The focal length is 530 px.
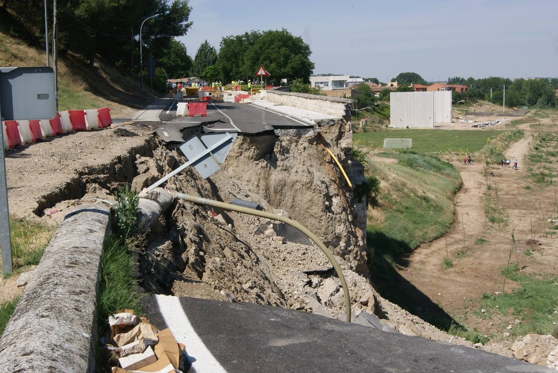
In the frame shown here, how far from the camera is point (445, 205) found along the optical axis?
3712 centimetres

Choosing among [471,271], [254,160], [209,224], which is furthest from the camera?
[471,271]

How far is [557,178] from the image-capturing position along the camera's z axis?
4744 cm

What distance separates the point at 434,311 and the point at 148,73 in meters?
46.8

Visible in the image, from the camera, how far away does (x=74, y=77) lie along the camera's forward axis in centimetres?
3416

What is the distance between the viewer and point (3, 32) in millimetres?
35375

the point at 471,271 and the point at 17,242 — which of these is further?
the point at 471,271

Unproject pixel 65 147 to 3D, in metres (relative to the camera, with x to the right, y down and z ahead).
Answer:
(-5.23, -0.95, 12.93)

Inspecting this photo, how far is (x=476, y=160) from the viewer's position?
55.5 meters

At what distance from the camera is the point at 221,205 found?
6.06m

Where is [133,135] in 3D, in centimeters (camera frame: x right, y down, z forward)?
(-424, -150, 1541)

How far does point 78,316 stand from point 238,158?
1288cm

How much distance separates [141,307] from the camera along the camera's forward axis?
4.46 m

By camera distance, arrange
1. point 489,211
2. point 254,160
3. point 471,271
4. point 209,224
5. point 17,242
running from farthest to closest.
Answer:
point 489,211, point 471,271, point 254,160, point 209,224, point 17,242

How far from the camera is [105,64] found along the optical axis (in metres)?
49.6

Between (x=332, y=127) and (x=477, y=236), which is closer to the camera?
(x=332, y=127)

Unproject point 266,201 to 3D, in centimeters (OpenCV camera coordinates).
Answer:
(-37, 45, 1612)

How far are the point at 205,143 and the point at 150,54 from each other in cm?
4703

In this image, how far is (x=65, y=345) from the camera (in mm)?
3086

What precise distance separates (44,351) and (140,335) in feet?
2.85

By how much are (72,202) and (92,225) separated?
3.15 m

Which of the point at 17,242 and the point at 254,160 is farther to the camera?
the point at 254,160

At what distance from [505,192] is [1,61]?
37.7 metres
